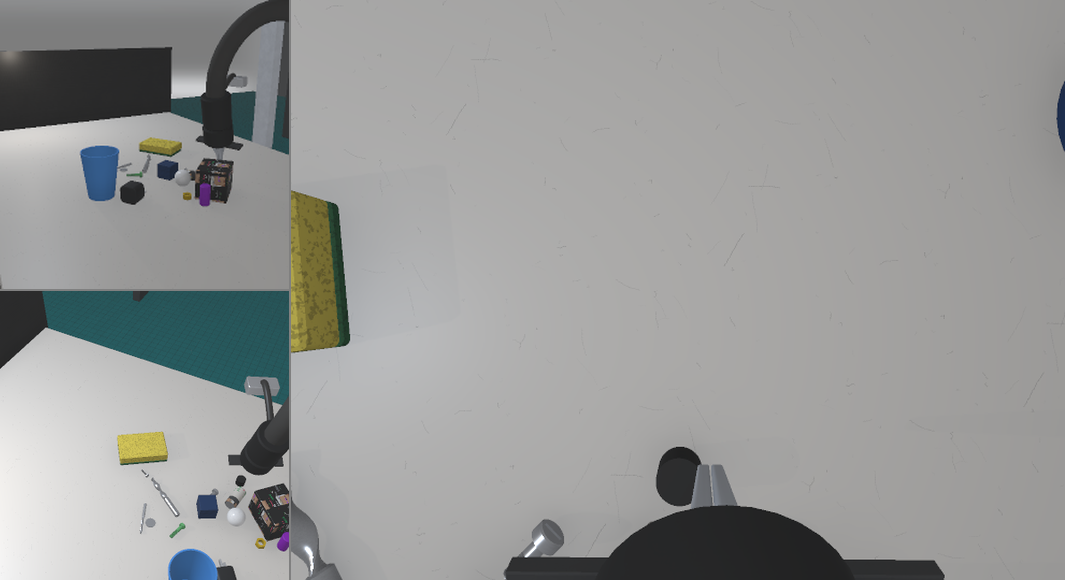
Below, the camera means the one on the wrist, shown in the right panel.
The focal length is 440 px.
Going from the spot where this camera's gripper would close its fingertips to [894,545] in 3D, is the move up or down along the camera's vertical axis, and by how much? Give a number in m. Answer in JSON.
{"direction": "down", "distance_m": 0.049}

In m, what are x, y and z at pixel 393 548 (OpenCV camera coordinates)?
(-0.142, 0.129, 0.221)

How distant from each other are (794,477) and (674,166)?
0.542 ft

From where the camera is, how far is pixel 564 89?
22.9cm

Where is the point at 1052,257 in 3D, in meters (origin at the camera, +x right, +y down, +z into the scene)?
(0.183, -0.016, 0.217)

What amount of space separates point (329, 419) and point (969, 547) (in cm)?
32.1

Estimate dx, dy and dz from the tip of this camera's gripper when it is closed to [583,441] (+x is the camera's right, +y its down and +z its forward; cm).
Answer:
(-6.1, 0.1, 3.7)

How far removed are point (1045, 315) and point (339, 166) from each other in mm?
364

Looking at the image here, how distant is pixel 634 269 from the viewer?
224 mm

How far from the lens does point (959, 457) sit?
21.4 cm

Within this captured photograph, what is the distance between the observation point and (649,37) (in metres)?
0.23

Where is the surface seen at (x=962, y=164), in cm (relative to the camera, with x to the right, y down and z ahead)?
(14.2, -6.2, 22.0)

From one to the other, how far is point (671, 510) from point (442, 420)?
0.12 meters

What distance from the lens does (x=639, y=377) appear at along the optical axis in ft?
0.72

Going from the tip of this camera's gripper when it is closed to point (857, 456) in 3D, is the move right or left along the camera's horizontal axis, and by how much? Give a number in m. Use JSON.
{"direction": "right", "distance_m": 0.074}

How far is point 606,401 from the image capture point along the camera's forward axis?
0.22m

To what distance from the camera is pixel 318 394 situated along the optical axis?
22.6 cm

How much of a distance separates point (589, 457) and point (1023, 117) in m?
0.27

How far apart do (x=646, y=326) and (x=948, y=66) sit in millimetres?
201

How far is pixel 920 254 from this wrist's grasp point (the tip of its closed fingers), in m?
0.14

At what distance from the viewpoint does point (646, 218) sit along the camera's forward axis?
225 mm

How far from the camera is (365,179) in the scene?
231 mm
